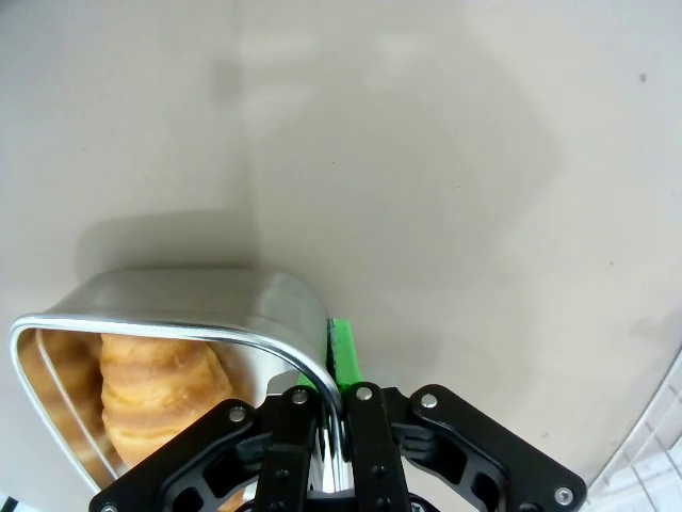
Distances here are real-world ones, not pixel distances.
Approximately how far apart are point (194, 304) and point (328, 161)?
0.065 m

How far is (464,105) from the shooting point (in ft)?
0.392

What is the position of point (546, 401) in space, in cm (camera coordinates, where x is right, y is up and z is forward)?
(10.5, -7.2, 17.6)

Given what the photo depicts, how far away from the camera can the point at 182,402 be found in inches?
5.24

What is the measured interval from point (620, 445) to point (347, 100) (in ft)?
0.901

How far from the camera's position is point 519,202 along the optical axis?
0.133 m

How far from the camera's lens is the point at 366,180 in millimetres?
131

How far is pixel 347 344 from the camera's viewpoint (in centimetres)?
13.4

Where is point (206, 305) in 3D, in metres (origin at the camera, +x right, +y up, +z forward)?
(-0.045, -0.014, 0.119)

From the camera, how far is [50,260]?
14.6cm

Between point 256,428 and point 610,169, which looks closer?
point 256,428

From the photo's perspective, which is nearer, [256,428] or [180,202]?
[256,428]

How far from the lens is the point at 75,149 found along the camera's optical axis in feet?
0.411

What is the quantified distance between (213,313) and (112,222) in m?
0.067

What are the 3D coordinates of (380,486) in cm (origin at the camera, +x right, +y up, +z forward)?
(0.8, -4.7, 7.3)

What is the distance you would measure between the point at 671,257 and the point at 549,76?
11.2 centimetres

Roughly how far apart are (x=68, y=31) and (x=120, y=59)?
33 millimetres

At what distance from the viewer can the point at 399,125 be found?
0.123 m

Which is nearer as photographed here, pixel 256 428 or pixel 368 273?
pixel 256 428

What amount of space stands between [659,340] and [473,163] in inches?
6.12

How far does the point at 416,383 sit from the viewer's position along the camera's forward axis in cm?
16.8
